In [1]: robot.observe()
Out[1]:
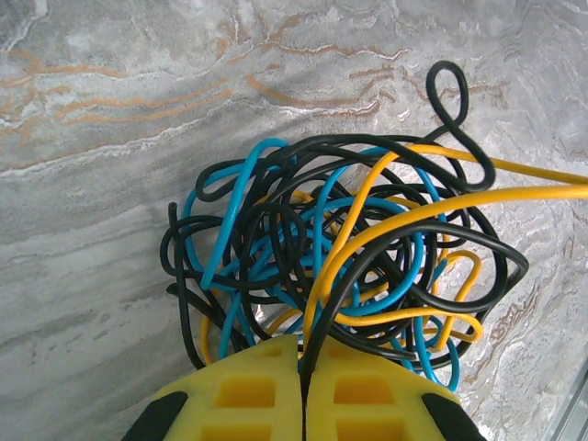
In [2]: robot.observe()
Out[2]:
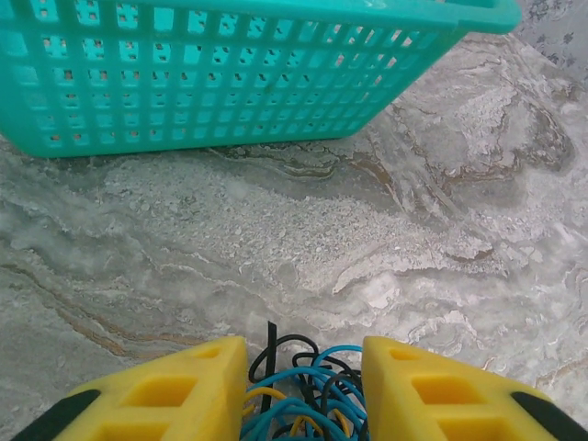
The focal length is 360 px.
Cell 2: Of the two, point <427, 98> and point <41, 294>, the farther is point <427, 98>.
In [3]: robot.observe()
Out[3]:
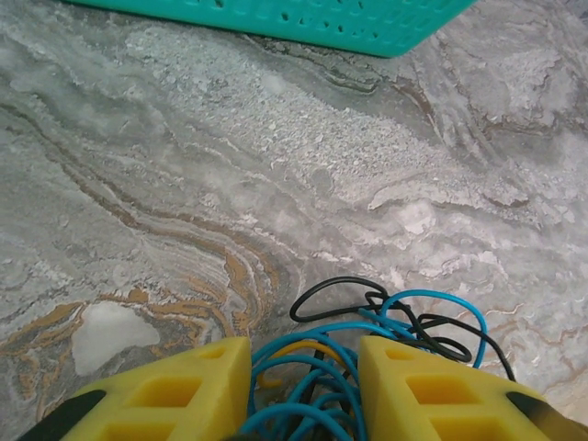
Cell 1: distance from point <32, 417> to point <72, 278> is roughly 3.1 centimeters
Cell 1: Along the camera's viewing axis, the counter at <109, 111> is 8.6 centimeters out.
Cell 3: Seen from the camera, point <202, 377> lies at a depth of 7.0 centimeters.
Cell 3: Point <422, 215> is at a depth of 17.1 centimeters.
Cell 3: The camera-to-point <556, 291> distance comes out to 18.5 centimeters.
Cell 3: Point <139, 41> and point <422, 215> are 14.6 centimeters apart.
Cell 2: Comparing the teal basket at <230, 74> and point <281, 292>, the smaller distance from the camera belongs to the teal basket at <230, 74>.
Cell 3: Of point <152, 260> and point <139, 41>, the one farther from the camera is point <139, 41>.
